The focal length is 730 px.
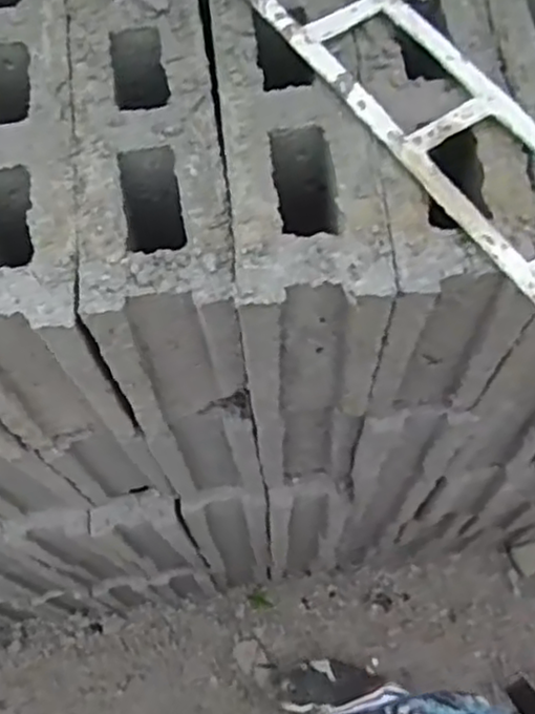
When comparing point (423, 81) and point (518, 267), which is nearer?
point (518, 267)

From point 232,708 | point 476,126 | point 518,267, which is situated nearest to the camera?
point 518,267

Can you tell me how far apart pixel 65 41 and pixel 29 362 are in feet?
0.79

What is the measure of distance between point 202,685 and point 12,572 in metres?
0.49

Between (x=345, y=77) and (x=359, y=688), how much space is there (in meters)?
1.02

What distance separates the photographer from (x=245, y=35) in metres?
0.54

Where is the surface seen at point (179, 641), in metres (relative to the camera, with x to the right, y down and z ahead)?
(-0.163, 0.526, 1.306)

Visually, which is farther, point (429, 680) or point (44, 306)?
point (429, 680)

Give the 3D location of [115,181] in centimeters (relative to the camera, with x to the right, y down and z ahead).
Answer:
(-10.0, -11.5, 49.7)

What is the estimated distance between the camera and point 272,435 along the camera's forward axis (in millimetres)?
659

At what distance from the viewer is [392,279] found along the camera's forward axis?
43.9 centimetres

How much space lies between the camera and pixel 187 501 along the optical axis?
79.0cm

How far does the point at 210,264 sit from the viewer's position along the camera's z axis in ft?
1.50

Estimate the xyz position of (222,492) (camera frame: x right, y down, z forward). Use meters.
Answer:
(-0.050, 0.153, 0.808)

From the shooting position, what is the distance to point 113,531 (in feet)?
2.65

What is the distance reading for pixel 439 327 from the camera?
0.51 m

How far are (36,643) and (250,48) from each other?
45.33 inches

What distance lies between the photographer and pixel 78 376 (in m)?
0.52

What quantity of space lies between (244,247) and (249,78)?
0.14 metres

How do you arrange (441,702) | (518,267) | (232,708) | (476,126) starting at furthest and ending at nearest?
(232,708)
(441,702)
(476,126)
(518,267)

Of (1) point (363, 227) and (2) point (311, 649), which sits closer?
(1) point (363, 227)

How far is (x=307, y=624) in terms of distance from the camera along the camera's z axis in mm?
1317

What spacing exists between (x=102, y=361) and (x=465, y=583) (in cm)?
106.6
